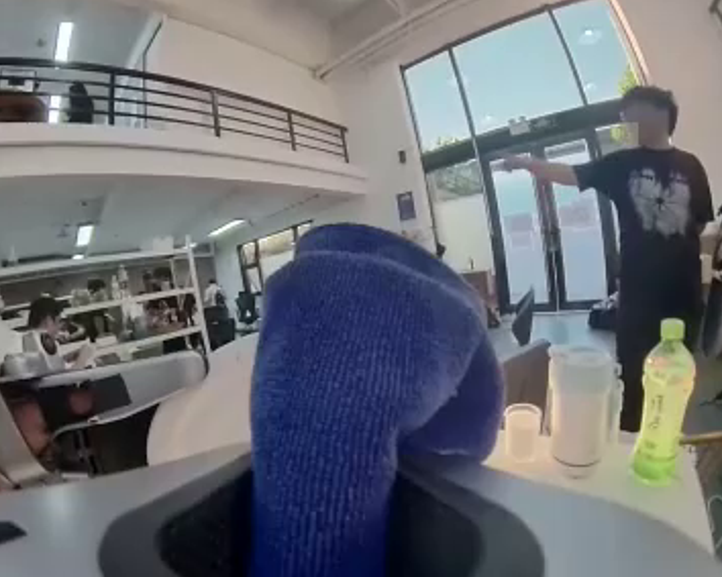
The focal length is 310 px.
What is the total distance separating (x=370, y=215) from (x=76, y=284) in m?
6.168

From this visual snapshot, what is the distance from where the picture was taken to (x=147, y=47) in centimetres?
318.7

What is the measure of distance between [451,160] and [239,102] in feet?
10.545

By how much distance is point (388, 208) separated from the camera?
5.027 meters

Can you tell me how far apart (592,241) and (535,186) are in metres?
1.052

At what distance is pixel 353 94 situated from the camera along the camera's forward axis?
16.484 ft

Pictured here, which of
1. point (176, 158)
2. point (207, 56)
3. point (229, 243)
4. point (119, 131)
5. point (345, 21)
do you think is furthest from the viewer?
point (229, 243)

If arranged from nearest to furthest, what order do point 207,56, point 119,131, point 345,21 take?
1. point 119,131
2. point 207,56
3. point 345,21

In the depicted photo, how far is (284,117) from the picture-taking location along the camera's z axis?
4.247m

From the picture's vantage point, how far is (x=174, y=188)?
3.413 metres

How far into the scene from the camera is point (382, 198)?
5053 millimetres

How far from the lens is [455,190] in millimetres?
4562

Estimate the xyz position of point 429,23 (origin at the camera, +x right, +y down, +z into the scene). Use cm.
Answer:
(120.1, -423.8, 406.1)

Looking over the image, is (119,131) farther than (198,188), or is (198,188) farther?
(198,188)

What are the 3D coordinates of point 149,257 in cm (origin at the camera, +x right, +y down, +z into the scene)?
(-206.9, -31.1, 261.0)

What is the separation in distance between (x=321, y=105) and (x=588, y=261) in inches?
190.61

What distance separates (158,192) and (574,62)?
5.785 meters

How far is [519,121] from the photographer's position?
3.849 metres

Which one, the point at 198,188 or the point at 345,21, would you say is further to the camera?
the point at 345,21

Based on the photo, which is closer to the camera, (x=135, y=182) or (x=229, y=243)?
(x=135, y=182)

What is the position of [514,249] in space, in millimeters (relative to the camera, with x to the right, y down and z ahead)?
(2197, -549, 4210)

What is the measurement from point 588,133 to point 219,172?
4.646m

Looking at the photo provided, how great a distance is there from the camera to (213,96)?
10.424ft
